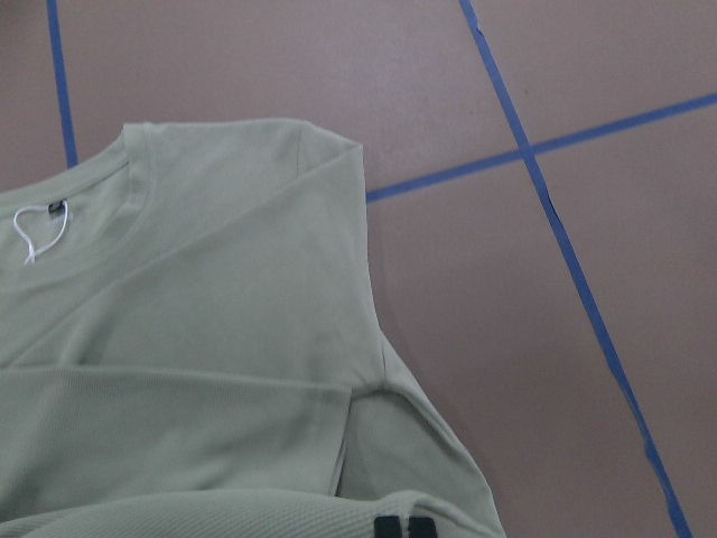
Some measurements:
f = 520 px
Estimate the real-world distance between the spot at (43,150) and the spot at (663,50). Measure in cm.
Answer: 58.4 centimeters
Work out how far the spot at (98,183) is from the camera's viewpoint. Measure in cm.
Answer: 46.9 centimeters
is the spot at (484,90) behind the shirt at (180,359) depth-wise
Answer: yes
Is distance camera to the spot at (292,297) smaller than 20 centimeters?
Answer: no
